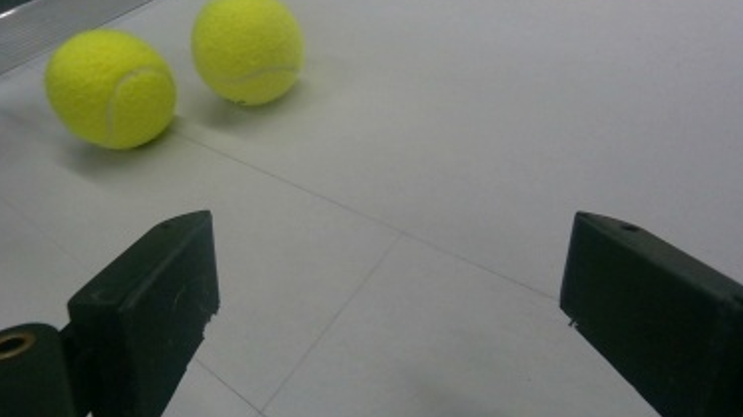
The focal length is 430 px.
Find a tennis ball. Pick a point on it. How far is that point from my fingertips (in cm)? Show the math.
Where the fingertips would meet: at (383, 237), depth ≈ 11.2 cm
Tennis ball: at (112, 90), depth ≈ 22.6 cm
Forward = object depth − fingertip depth = 22.6 − 11.2 = 11.4 cm
Right of the fingertips ≈ -13.3 cm
Down from the fingertips ≈ -7.1 cm
Distance = √(forward² + right² + down²) = √(11.4² + (-13.3)² + (-7.1)²) = 18.9 cm
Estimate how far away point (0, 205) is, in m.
0.245
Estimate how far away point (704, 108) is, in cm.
22.5
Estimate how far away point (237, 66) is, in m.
0.240
